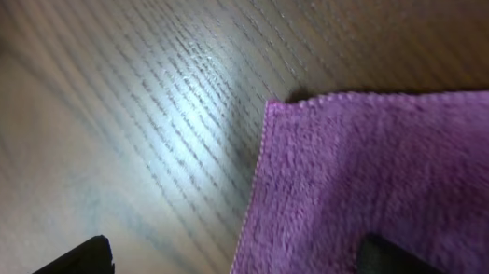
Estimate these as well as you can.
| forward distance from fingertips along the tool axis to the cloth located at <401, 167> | 0.011m |
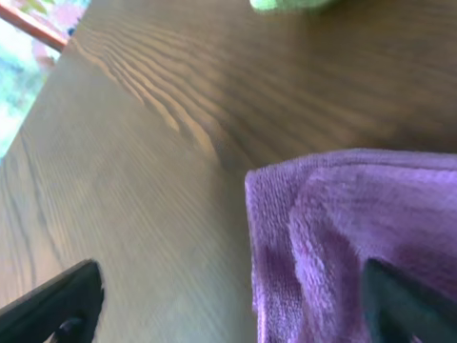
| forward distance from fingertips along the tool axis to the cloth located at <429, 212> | 0.015m |
